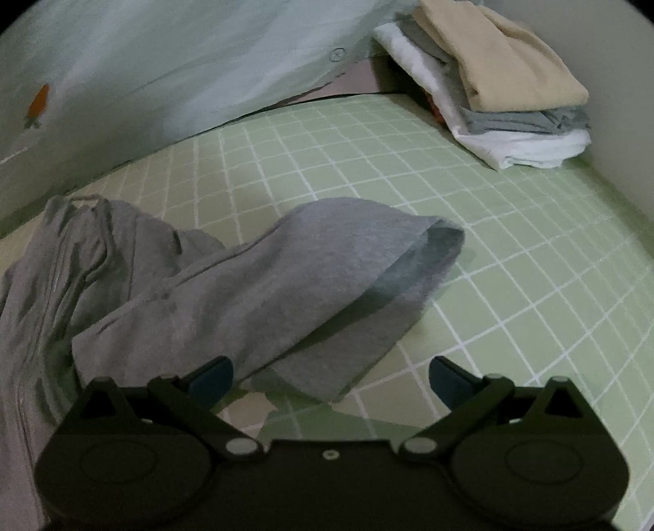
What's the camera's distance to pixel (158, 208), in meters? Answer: 0.287 m
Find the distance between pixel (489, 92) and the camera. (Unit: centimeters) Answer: 27.2 cm
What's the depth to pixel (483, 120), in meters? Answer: 0.304 m
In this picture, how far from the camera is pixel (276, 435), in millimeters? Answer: 154 mm
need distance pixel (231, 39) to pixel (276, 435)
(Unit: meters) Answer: 0.445 m
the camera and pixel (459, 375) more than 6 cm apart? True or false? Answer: true
